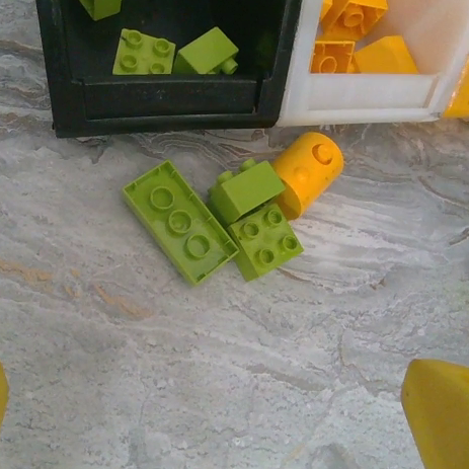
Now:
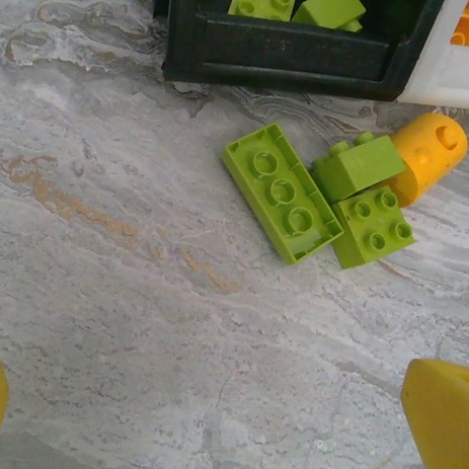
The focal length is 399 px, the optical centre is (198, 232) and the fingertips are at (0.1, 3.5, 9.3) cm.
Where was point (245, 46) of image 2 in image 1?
[125, 100]
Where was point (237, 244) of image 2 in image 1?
[146, 273]
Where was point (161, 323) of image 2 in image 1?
[81, 355]
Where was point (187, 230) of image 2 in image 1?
[98, 267]
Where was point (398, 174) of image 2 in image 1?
[281, 193]
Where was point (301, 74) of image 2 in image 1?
[181, 117]
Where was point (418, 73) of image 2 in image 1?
[288, 102]
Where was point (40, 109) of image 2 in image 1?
out of view
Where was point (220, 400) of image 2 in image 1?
[142, 416]
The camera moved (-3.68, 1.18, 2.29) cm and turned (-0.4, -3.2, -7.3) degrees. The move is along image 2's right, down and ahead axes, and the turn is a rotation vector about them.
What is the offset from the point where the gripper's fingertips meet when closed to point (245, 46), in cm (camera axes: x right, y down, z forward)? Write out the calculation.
Same point in image 1: (125, 100)
Lens distortion: small
Corrected for the turn = (125, 100) rotated by (0.4, 3.2, 7.3) degrees = (165, 91)
Shift in x = 165 − 245 = -80 px
Pixels from centre = 165 − 198 = -33 px
Depth = (focal length × move right − pixels from centre × move ahead) / shift = (399 × (-3.68) − (-33) × 2.29) / (-80) = (-1468.32 − (-75.57)) / (-80) = -1392.75 / (-80) = 17.4 cm
Right of the camera = (x − centre x) × depth / focal length = (245 − 198) × 17.4 / 399 = 2.0 cm
Down from the camera = (y − centre y) × depth / focal length = (46 − 232) × 17.4 / 399 = -8.1 cm
From the fingertips = (right, down, depth) − fingertips = (2.0, -8.1, 17.4) − (0.1, 3.5, 9.3) = (1.9, -11.6, 8.1) cm
Between the fingers? no
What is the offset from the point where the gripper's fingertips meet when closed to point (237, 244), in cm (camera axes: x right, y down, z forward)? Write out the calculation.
Same point in image 1: (146, 273)
Lens distortion: small
Corrected for the turn = (146, 273) rotated by (0.4, 3.2, 7.3) degrees = (164, 264)
Shift in x = 164 − 237 = -73 px
Pixels from centre = 164 − 198 = -34 px
Depth = (focal length × move right − pixels from centre × move ahead) / shift = (399 × (-3.68) − (-34) × 2.29) / (-73) = (-1468.32 − (-77.86)) / (-73) = -1390.46 / (-73) = 19.0 cm
Right of the camera = (x − centre x) × depth / focal length = (237 − 198) × 19.0 / 399 = 1.9 cm
Down from the camera = (y − centre y) × depth / focal length = (244 − 232) × 19.0 / 399 = 0.6 cm
From the fingertips = (right, down, depth) − fingertips = (1.9, 0.6, 19.0) − (0.1, 3.5, 9.3) = (1.8, -2.9, 9.7) cm
Between the fingers? no
